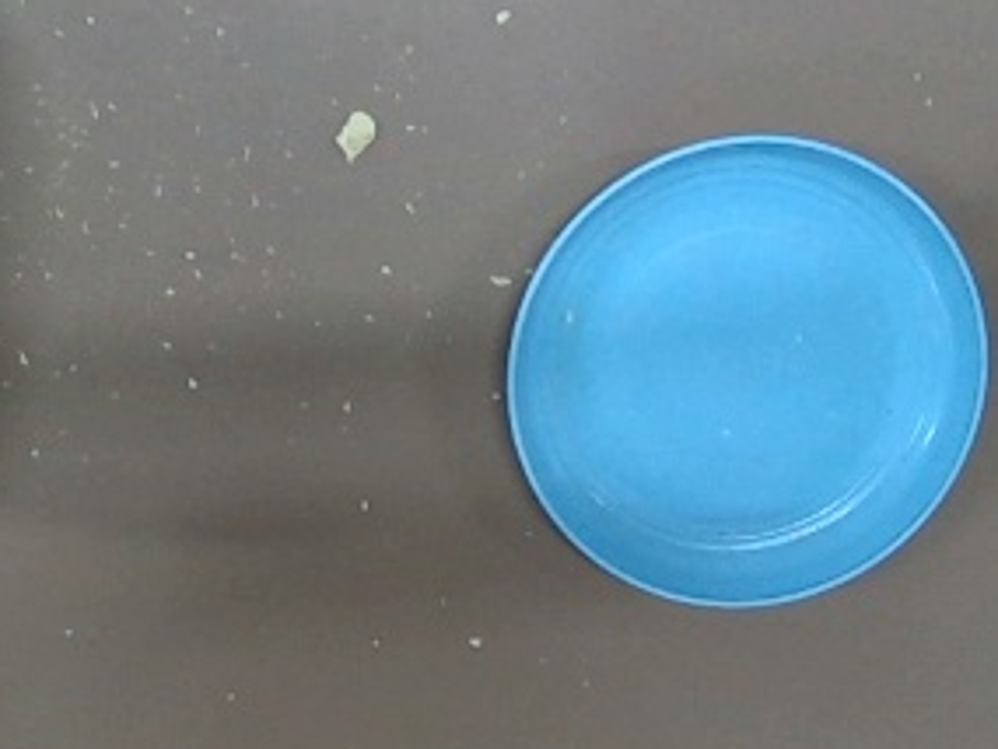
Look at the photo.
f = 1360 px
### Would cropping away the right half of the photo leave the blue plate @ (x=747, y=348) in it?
no

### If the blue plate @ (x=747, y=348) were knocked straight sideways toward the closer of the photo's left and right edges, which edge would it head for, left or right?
right

